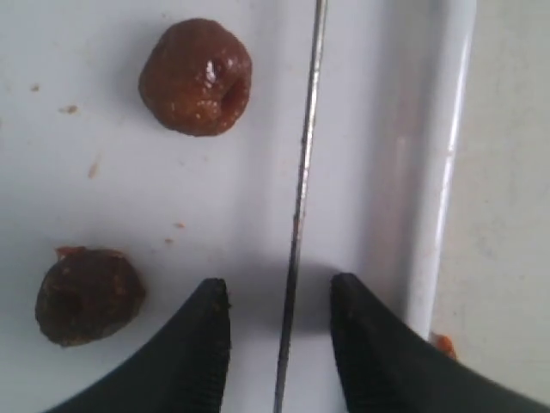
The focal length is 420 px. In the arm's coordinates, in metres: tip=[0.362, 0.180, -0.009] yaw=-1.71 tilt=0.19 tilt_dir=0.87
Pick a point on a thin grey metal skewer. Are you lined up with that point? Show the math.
Thin grey metal skewer: pixel (287, 323)
Spot straight below the gripper: (282, 294)
Gap right in the image ~ 0.002 m
Gap up in the image ~ -0.009 m
Image right, in the arm's axes = (cos(yaw), sin(yaw)) = (cos(-1.71), sin(-1.71)) = (-0.139, -0.990)
Image up, in the arm's axes = (-sin(yaw), cos(yaw)) = (0.990, -0.139)
Move = gap right * image right + gap up * image up = 0.002 * (-0.139, -0.990) + (-0.009) * (0.990, -0.139) = (-0.009, -0.001) m
Goal = tip + move = (0.362, 0.180) + (-0.009, -0.001) = (0.353, 0.179) m
Length of the move = sqrt((-0.009)**2 + (-0.001)**2) = 0.009 m
Lined up (within 0.02 m)? 0.009 < 0.02, so yes
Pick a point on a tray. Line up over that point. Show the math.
Tray: pixel (96, 175)
Spot straight below the gripper: (282, 294)
Gap right in the image ~ -0.058 m
Gap up in the image ~ 0.032 m
Image right, in the arm's axes = (cos(yaw), sin(yaw)) = (cos(-1.71), sin(-1.71)) = (-0.139, -0.990)
Image up, in the arm's axes = (-sin(yaw), cos(yaw)) = (0.990, -0.139)
Move = gap right * image right + gap up * image up = -0.058 * (-0.139, -0.990) + 0.032 * (0.990, -0.139) = (0.040, 0.053) m
Goal = tip + move = (0.362, 0.180) + (0.040, 0.053) = (0.402, 0.233) m
Length of the move = sqrt(0.040**2 + 0.053**2) = 0.066 m
Lined up already (within 0.02 m)? 0.066 >= 0.02, so no
